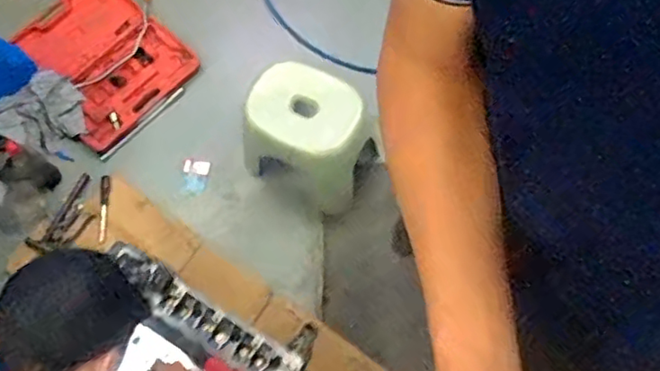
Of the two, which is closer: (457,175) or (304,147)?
(457,175)

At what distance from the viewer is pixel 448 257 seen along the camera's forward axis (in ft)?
1.437

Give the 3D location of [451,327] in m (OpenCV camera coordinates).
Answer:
(0.084, 0.098, 0.423)

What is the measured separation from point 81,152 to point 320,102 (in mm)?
740

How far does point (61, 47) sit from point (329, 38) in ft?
2.744

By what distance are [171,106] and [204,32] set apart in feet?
0.892

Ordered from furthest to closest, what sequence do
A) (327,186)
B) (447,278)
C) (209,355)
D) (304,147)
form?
(327,186), (304,147), (209,355), (447,278)

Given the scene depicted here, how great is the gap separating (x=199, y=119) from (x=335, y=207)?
0.523 m

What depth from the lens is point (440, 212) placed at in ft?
1.458

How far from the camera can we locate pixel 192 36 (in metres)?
1.876

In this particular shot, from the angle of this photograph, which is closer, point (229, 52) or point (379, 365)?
point (379, 365)

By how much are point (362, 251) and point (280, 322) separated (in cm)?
28.8

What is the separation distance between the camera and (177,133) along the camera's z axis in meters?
1.788

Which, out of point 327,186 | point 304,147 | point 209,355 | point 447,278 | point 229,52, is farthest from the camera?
point 229,52

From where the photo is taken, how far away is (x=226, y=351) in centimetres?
117.1

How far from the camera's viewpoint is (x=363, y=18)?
6.302ft

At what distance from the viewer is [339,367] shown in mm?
1476

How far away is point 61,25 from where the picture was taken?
187.8cm

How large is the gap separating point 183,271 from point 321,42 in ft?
2.879

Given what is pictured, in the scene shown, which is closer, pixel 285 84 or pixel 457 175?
pixel 457 175

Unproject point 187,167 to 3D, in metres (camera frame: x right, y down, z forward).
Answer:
(-0.399, -0.050, 1.683)

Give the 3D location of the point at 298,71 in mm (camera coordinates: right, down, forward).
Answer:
(-76, -280, 1481)

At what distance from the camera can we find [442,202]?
445mm
